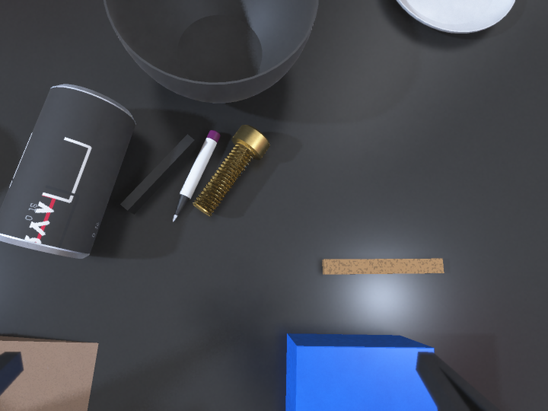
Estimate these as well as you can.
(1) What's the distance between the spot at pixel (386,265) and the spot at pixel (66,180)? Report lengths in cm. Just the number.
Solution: 26.2
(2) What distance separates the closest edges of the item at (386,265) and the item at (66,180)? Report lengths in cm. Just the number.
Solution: 18.5
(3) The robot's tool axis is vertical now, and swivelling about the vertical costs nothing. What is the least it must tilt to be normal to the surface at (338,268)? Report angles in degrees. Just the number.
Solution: 0
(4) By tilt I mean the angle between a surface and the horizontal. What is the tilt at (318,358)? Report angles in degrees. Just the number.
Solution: 0
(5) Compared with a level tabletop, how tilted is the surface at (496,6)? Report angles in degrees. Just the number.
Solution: 21
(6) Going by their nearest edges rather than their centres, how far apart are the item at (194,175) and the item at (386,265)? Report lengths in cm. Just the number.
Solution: 12.7
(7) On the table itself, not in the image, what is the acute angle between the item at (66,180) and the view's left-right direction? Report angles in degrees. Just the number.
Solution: 76
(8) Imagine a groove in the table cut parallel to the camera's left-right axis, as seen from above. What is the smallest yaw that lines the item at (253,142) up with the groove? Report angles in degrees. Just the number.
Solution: 56
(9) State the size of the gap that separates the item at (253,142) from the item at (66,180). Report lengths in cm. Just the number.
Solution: 6.4
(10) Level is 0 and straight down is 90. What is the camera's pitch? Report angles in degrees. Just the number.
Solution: 78
